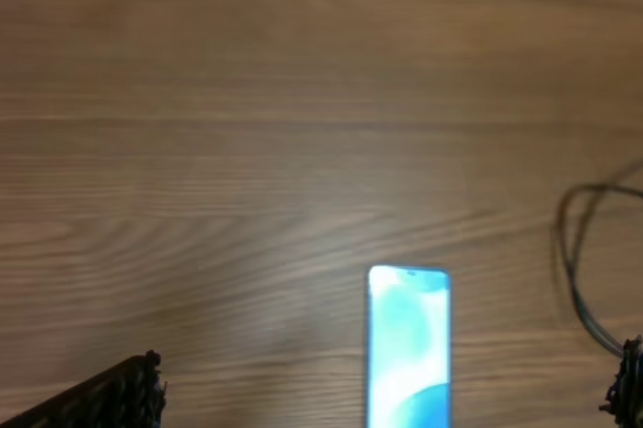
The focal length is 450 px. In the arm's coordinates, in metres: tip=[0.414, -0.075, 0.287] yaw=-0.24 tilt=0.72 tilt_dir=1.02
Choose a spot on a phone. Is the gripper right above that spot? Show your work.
Phone: at (408, 290)
Going straight down, the gripper lands at: (279, 338)
Error right in the picture ≈ 0.111 m
Error up in the picture ≈ 0.044 m
Picture right, in the arm's axes = (cos(yaw), sin(yaw)) = (cos(-0.24), sin(-0.24)) = (0.971, -0.238)
Picture up, in the arm's axes = (-sin(yaw), cos(yaw)) = (0.238, 0.971)
Move = error right × picture right + error up × picture up = 0.111 × (0.971, -0.238) + 0.044 × (0.238, 0.971) = (0.118, 0.016) m
Target = tip + move = (0.414, -0.075) + (0.118, 0.016) = (0.532, -0.059) m
Distance to move = √(0.118² + 0.016²) = 0.119 m
Lined up (within 0.02 m)? 0.119 ≥ 0.02, so no
